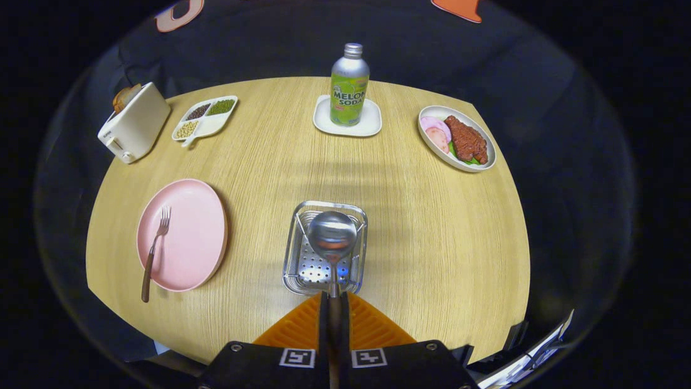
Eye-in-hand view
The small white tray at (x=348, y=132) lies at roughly 37.5 cm from the camera.
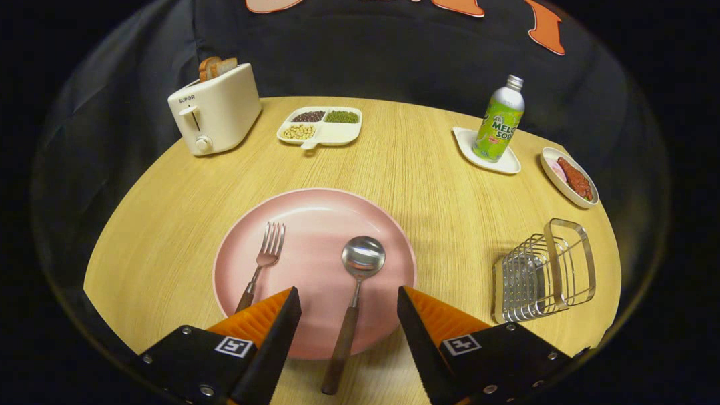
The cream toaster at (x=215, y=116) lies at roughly 28.3 cm from the camera.
